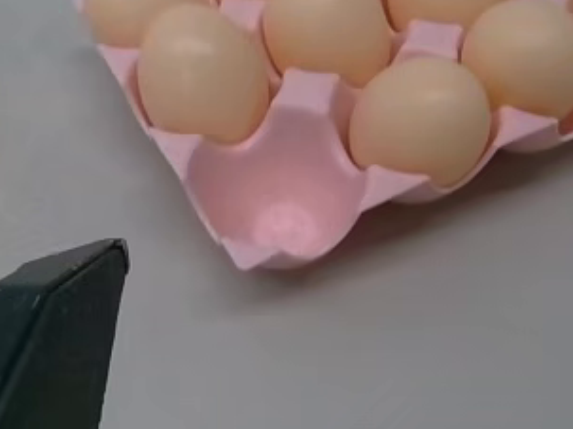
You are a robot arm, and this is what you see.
- If I'm looking through this camera, how far away is the spot at pixel <500, 140> (cm)? Leave out the unit.
= 21.1
- how far apart the single bare cup at <292, 223> and the spot at pixel <89, 295>
Answer in cm. Leave out the unit.
= 12.0
- Okay, the spot at pixel <347, 138> versus the spot at pixel <89, 295>: which one's closer to the camera?
= spot at pixel <89, 295>
- Estimate how far from the lens the egg carton at <193, 180> is. Answer in cm. Leave out the unit.
= 20.4
- Does the gap between the lens and the single bare cup at <292, 223> exceed 48 centimetres?
= no
